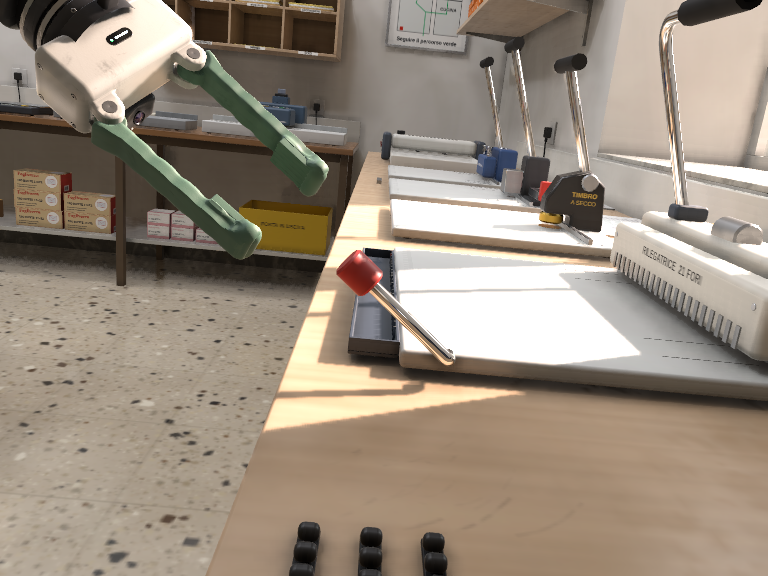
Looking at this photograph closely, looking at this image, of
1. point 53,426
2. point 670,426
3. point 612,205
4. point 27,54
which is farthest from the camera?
point 27,54

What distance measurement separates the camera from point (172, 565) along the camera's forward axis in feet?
4.49

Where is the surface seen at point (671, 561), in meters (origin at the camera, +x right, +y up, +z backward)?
(0.135, -0.128, -0.303)

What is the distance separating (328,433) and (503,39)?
314.1 centimetres

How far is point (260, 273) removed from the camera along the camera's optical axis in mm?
3713

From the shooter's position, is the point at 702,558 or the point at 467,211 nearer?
the point at 702,558

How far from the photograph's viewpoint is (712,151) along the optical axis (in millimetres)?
1922

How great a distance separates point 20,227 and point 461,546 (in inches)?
135.22

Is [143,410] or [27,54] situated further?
[27,54]

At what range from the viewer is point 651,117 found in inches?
74.66

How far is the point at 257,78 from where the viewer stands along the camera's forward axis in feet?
11.75

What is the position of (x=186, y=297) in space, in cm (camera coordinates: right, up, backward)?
(-96.2, -4.6, -314.7)

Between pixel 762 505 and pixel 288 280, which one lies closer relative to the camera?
pixel 762 505

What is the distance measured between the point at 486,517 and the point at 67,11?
1.277ft

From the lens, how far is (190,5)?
3.39 metres

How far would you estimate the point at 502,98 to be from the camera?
357.3cm

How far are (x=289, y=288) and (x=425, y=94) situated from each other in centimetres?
131.7

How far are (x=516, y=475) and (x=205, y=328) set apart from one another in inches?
100.01

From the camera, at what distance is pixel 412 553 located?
29.0cm

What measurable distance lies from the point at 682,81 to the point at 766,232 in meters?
1.01

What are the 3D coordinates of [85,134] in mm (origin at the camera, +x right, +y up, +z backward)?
(-1400, 720, -3029)

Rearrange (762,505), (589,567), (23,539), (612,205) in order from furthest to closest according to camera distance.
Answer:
(612,205) → (23,539) → (762,505) → (589,567)

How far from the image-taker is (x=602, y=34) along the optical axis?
1.98 meters
